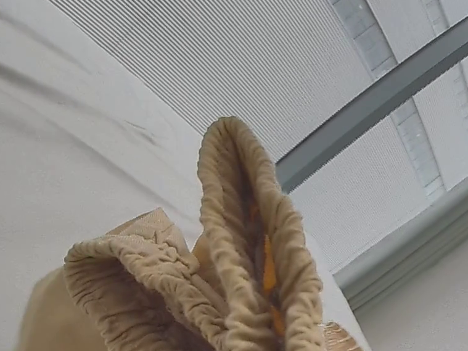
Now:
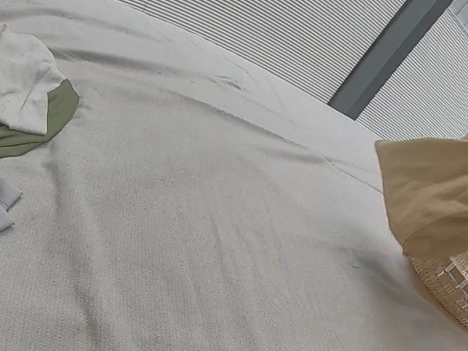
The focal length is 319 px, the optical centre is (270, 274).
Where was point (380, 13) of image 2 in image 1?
[325, 106]
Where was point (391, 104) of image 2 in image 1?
[316, 194]
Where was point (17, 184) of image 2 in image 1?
out of view
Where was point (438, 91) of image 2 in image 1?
[364, 192]
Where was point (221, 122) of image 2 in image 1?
[104, 176]
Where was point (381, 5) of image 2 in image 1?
[329, 99]
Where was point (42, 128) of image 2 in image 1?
out of view
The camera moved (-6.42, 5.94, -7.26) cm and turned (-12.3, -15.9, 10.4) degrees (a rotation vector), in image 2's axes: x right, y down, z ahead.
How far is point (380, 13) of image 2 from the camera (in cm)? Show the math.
Match in image 1: (325, 106)
Lens distortion: too large to triangulate
Estimated depth ≈ 109.0 cm
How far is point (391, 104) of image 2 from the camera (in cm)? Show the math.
Match in image 1: (316, 194)
Lens distortion: too large to triangulate
Estimated depth ≈ 133.3 cm
